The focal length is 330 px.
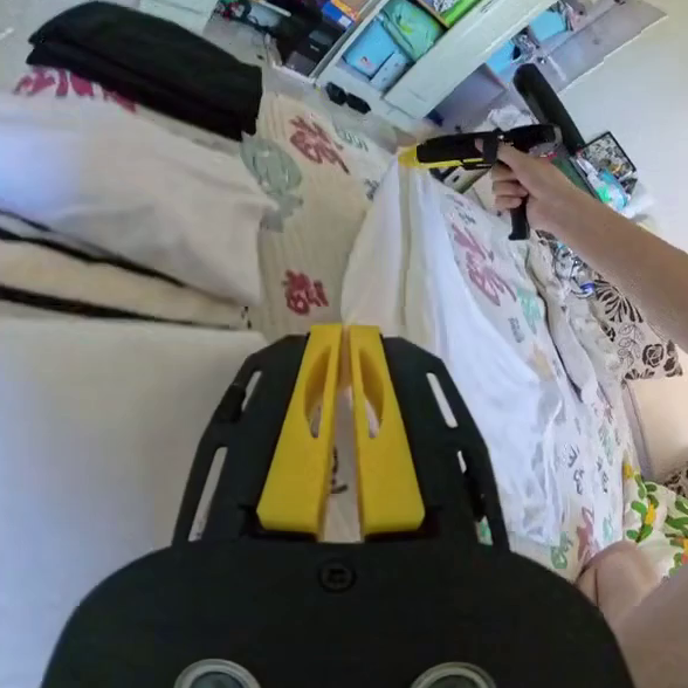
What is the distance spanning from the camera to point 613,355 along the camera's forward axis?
1.279m

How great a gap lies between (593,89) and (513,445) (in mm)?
2838

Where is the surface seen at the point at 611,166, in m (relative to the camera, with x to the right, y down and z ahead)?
(1.858, -1.181, 1.580)

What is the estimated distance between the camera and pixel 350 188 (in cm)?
50.6

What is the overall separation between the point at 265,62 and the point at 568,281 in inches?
84.71

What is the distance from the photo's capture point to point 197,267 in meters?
0.217

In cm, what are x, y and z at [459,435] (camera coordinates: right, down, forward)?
(2.9, 2.4, 7.9)

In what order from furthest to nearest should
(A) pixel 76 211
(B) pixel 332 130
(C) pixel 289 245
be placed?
1. (B) pixel 332 130
2. (C) pixel 289 245
3. (A) pixel 76 211

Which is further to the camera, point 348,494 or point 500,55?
point 500,55

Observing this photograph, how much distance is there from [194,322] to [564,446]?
80.6cm

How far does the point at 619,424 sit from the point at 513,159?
63.41 inches

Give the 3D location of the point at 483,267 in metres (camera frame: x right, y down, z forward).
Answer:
(0.345, -0.185, 0.748)

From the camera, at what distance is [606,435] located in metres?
0.995

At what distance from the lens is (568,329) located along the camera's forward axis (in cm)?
91.3

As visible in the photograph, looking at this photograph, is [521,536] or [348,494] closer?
[348,494]

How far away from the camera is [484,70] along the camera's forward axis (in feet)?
6.357

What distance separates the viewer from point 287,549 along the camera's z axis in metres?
0.053

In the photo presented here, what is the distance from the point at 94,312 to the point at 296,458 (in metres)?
0.204

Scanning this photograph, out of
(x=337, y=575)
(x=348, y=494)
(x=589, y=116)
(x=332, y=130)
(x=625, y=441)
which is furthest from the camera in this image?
(x=589, y=116)

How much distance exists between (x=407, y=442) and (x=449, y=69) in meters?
2.761

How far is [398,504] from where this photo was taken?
6.6 cm

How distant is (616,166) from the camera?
1.558 m

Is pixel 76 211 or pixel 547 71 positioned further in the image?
pixel 547 71
